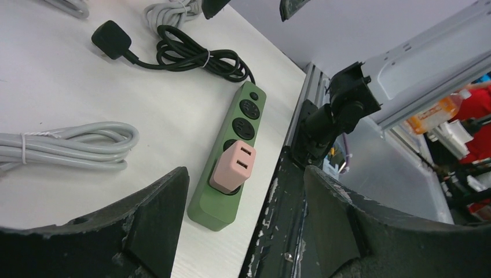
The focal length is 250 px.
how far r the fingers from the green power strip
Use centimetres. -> Roughly 12.6 cm.
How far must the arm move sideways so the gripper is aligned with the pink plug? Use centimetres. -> 1.4 cm to the left.
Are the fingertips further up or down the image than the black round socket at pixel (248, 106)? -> Down.
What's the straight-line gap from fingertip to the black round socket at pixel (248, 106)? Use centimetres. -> Roughly 24.0 cm.
